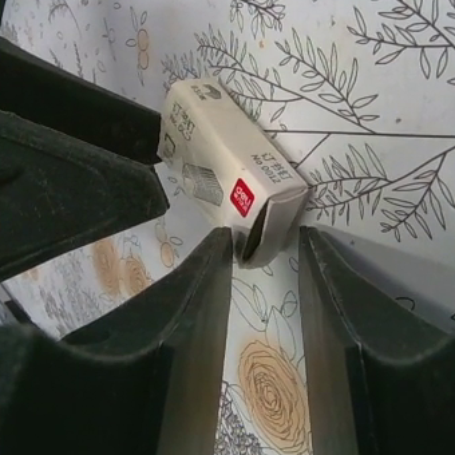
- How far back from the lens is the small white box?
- Approx. 14.6 cm.
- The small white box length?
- Approx. 6.1 cm.
